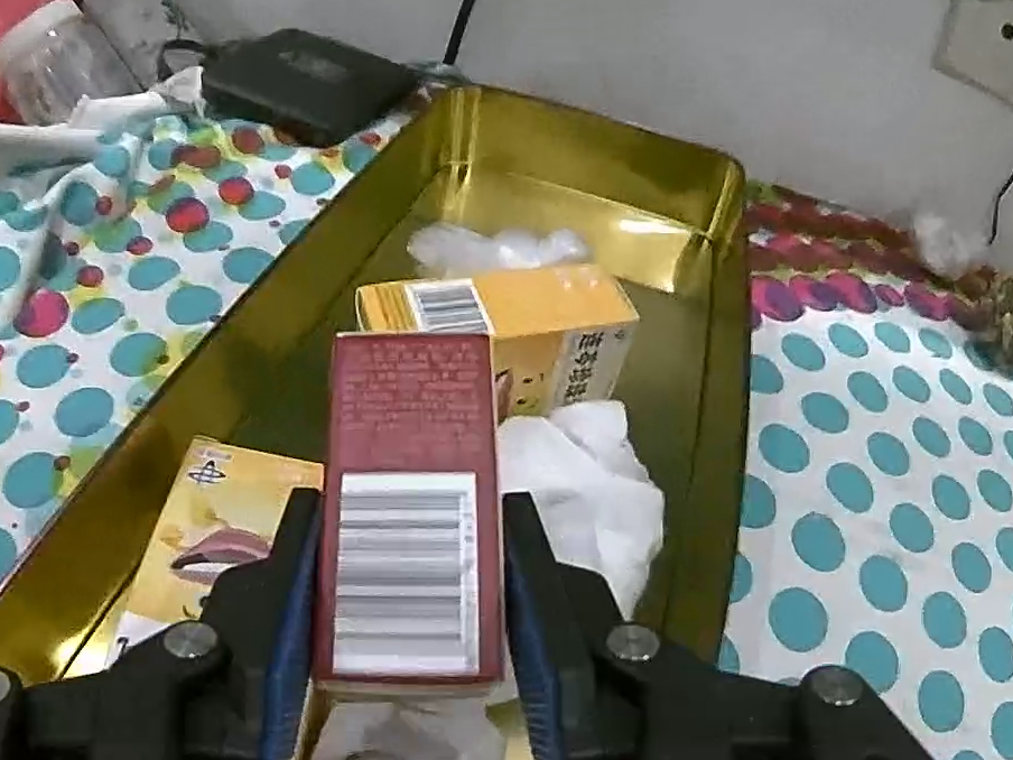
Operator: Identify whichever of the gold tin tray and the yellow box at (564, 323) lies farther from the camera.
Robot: The gold tin tray.
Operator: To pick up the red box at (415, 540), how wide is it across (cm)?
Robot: About 2.8 cm.
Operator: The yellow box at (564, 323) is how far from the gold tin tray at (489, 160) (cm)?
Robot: About 17.6 cm.
